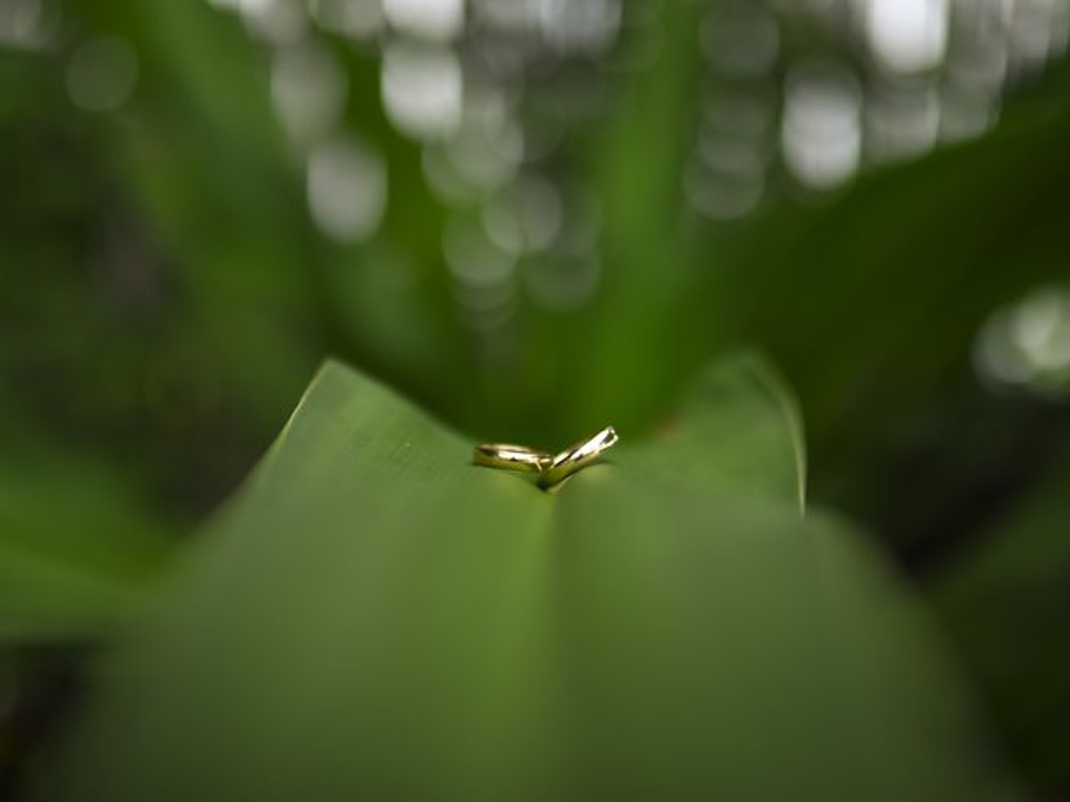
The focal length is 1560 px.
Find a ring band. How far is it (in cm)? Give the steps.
Pixel: (512, 456)
Opposite edges: (473, 453), (550, 461)
Apparent size = √((550 - 473)² + (461 - 453)²) = 77 px
Actual size ≈ 2.0 cm
Distance = focal length · actual size / apparent size = 1560 · 2.0 / 77 = 40.5 cm
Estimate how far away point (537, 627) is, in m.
0.328
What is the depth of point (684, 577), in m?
0.309
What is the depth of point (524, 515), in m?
0.362
